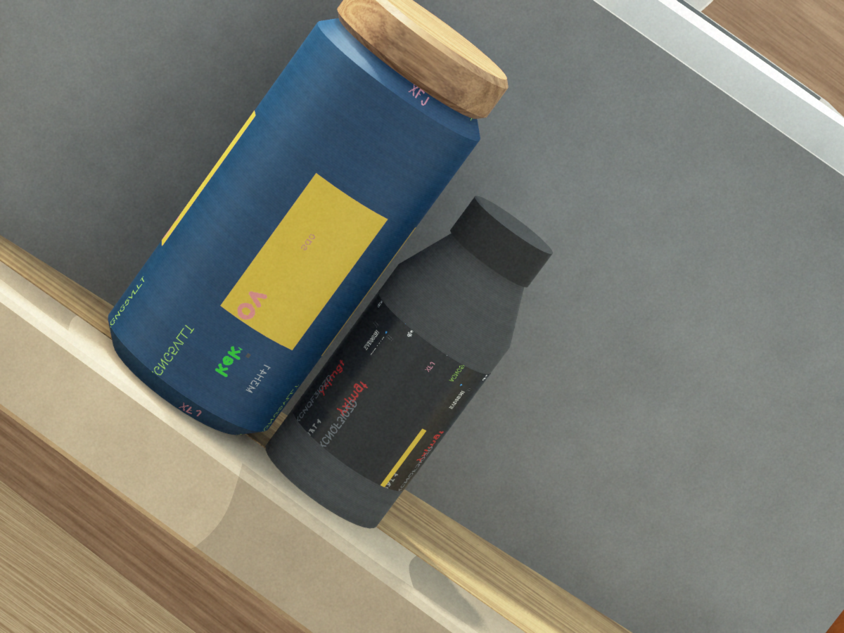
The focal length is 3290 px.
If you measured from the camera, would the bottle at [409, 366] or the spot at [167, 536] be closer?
The bottle at [409, 366].
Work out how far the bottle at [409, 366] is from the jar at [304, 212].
Roughly 59mm.
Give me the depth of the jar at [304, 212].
Roughly 988mm.
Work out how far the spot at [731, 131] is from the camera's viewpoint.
Roughly 1080mm.
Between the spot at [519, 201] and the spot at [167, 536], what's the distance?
Roughly 2810mm.
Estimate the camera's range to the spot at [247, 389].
Roughly 1005mm.
